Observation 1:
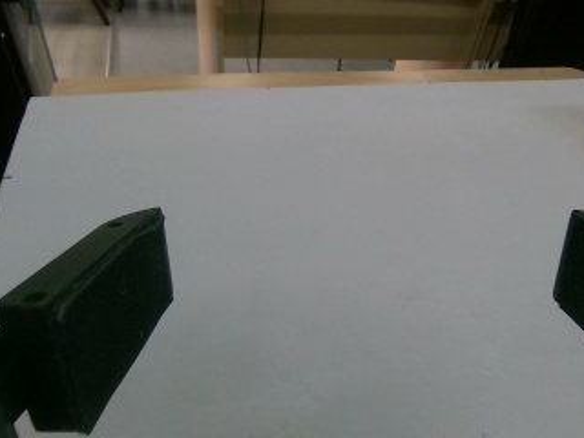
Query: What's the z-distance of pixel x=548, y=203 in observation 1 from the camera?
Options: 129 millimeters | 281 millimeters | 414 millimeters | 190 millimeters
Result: 281 millimeters
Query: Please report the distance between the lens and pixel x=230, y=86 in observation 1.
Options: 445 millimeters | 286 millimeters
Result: 445 millimeters
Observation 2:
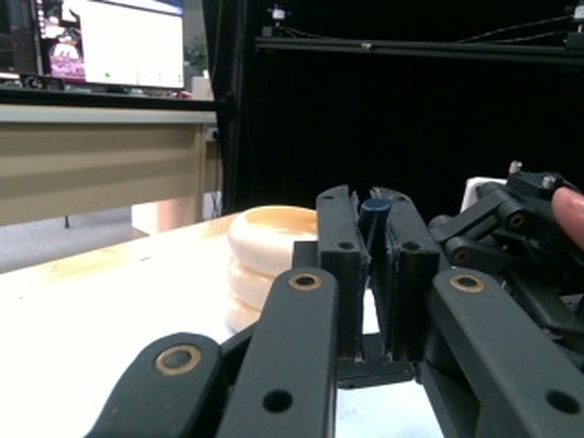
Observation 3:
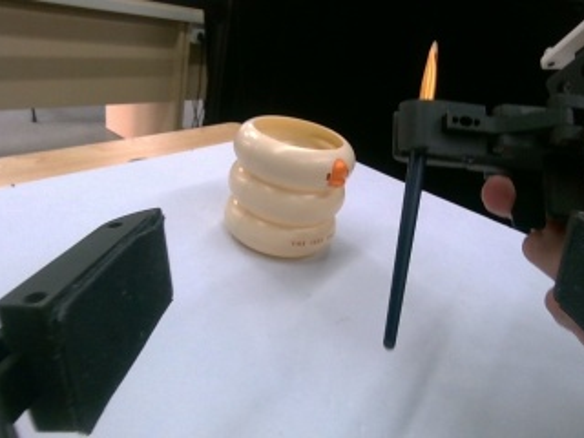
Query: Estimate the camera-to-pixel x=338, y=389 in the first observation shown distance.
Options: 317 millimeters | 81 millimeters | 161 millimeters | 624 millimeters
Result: 161 millimeters
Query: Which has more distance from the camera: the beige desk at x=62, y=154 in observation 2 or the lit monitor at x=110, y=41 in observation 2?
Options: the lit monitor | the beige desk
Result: the lit monitor
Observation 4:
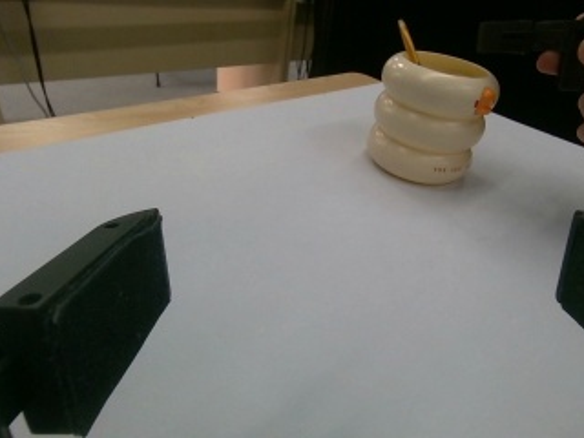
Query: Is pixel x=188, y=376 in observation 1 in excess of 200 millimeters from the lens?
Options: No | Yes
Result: No
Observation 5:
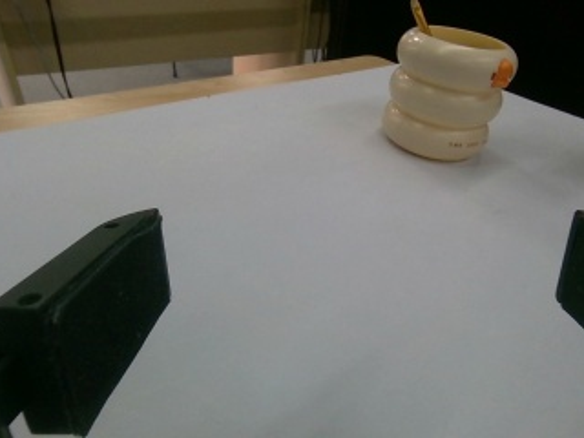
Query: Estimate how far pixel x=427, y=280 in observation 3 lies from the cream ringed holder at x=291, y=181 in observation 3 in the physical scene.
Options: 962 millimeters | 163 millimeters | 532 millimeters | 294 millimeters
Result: 163 millimeters
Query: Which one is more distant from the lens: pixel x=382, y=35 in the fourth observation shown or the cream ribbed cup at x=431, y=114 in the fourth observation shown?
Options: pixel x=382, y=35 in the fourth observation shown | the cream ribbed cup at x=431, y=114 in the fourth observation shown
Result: pixel x=382, y=35 in the fourth observation shown
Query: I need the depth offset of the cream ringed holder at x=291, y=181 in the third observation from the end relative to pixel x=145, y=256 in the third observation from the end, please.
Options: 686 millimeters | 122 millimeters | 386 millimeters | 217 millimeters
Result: 217 millimeters
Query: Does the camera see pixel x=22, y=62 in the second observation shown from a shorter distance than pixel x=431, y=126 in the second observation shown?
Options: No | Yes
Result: No
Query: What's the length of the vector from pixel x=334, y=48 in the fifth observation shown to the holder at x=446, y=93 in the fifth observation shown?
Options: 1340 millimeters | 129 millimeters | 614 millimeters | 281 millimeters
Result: 1340 millimeters
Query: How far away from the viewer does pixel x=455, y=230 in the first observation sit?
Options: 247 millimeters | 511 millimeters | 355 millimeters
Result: 247 millimeters
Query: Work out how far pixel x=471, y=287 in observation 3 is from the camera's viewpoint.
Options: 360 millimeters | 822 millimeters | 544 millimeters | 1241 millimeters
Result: 360 millimeters
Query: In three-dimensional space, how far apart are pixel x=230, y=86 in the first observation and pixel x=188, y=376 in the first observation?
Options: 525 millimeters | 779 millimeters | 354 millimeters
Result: 354 millimeters
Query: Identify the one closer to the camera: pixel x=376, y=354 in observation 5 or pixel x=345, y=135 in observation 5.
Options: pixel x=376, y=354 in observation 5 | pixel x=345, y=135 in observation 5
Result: pixel x=376, y=354 in observation 5
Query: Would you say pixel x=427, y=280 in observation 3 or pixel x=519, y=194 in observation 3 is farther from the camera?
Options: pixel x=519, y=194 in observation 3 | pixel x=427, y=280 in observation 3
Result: pixel x=427, y=280 in observation 3
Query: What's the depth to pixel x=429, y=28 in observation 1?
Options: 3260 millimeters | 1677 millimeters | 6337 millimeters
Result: 1677 millimeters
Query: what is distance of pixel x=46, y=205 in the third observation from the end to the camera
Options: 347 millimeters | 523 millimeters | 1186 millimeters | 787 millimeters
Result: 347 millimeters
